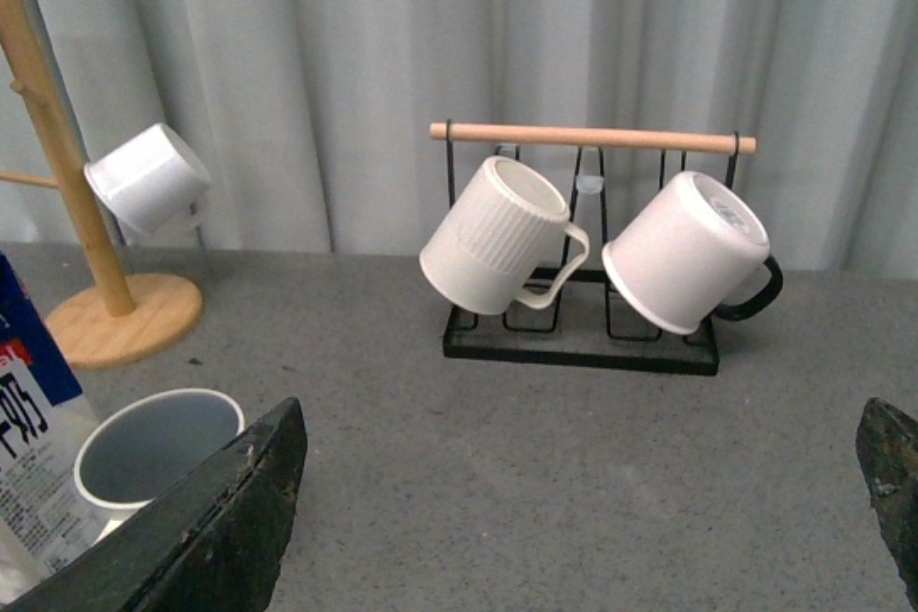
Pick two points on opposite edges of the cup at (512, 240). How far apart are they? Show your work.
Actual size ≈ 11.4 cm
Endpoints: (464, 308), (551, 186)
Size in the image = sqrt((551 - 464)^2 + (308 - 186)^2) = 150 px
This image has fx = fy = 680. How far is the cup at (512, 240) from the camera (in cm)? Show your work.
Depth = focal length * actual size / size in the image = 680 * 11.4 / 150 = 51.7 cm
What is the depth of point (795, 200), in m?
0.672
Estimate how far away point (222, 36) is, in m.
0.579
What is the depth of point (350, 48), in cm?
60.1
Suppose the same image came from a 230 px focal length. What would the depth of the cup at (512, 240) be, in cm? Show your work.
Depth = focal length * actual size / size in the image = 230 * 11.4 / 150 = 17.5 cm
